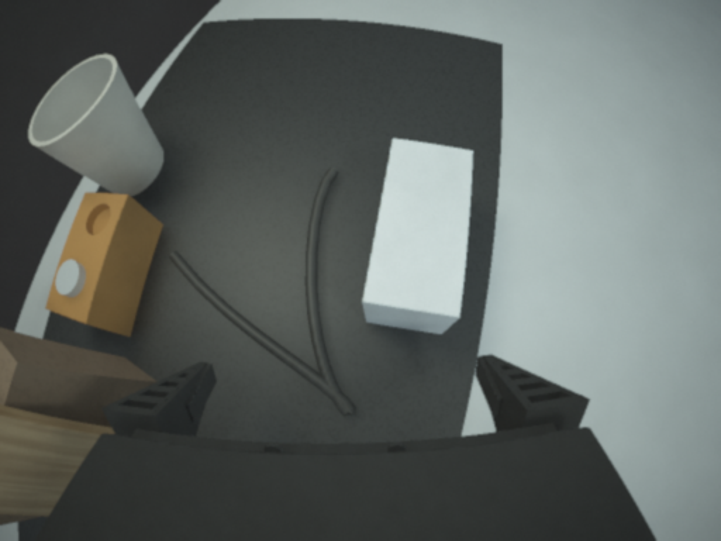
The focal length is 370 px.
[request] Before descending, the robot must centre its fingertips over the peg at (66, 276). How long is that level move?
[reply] 0.164 m
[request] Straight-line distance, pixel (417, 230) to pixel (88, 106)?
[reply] 0.245 m
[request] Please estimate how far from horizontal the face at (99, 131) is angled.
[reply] 83°
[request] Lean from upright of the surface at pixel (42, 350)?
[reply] 0°
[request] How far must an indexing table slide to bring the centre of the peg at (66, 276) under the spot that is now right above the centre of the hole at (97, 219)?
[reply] 0.039 m
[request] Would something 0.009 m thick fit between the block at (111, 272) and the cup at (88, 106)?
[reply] yes
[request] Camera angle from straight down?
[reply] 18°
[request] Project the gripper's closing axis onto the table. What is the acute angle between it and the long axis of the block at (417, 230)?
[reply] 78°
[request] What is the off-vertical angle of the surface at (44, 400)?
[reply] 0°
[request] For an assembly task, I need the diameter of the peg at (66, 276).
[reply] 0.021 m
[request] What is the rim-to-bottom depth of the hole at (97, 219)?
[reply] 0.007 m
